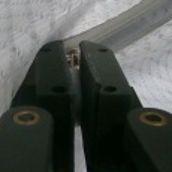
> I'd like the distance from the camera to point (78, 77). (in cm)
approximately 10.9 cm
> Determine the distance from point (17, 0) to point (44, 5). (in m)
approximately 0.011 m
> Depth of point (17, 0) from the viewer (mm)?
approximately 118 mm
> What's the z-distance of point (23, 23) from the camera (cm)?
approximately 11.5 cm
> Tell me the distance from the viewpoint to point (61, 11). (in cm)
approximately 12.6 cm
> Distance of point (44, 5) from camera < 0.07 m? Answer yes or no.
no
